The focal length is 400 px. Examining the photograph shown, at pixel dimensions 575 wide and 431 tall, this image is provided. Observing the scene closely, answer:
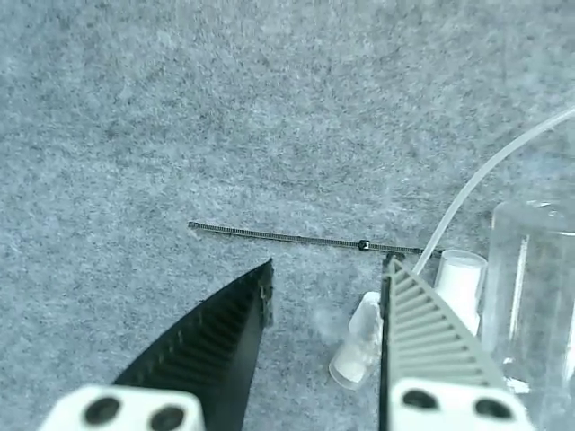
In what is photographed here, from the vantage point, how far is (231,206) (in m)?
0.179

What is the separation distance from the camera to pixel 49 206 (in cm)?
18.8

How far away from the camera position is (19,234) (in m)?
0.194

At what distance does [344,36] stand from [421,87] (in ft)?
0.116

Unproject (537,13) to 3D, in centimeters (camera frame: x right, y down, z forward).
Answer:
(9.0, -7.2, 14.5)

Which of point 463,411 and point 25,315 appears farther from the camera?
point 25,315

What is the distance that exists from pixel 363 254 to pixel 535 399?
110mm

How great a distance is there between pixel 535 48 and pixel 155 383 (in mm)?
165

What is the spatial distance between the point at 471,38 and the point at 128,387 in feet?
0.513

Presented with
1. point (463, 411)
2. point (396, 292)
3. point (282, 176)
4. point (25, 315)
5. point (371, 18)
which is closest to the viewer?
point (463, 411)

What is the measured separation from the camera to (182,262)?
0.624ft

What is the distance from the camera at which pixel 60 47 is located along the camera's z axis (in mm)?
166

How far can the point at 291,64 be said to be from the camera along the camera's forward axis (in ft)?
0.521

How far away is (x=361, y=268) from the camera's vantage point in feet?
0.596

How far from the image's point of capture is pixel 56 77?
170 mm

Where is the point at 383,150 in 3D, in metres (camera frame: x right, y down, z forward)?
(0.039, -0.026, 0.165)

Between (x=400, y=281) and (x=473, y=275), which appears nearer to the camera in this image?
(x=400, y=281)
